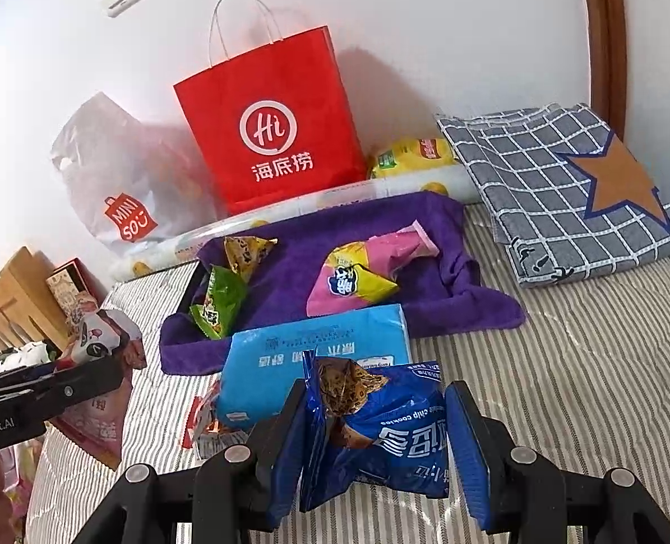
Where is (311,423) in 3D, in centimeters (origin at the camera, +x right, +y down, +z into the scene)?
(-0.8, 4.6, 9.8)

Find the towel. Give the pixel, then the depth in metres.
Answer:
(448, 242), 0.345 metres

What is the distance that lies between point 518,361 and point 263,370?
213mm

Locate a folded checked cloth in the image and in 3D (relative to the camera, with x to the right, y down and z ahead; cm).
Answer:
(569, 189), at (29.4, -11.4, 35.9)

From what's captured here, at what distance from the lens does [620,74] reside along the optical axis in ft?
1.220

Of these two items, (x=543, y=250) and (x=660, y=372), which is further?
(x=543, y=250)

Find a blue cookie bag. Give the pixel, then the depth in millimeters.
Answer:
[384, 441], 99 millimeters

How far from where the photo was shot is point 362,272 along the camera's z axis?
32.0 centimetres

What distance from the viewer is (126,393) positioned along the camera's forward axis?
0.551 feet

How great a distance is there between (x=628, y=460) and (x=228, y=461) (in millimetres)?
276

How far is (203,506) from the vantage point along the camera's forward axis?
5.5cm

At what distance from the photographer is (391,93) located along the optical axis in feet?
1.709

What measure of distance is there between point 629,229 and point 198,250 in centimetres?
59.8

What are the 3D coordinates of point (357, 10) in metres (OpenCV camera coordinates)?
(0.018, -0.416, 0.431)

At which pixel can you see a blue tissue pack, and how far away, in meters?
[317,362], 0.112 meters

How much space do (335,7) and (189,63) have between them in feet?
0.851

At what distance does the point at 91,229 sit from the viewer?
54.3cm

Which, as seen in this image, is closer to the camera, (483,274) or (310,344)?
(310,344)

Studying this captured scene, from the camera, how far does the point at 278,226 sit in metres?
0.479

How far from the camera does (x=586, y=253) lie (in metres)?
0.290

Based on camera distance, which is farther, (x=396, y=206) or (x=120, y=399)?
(x=396, y=206)

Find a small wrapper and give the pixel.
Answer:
(205,424)
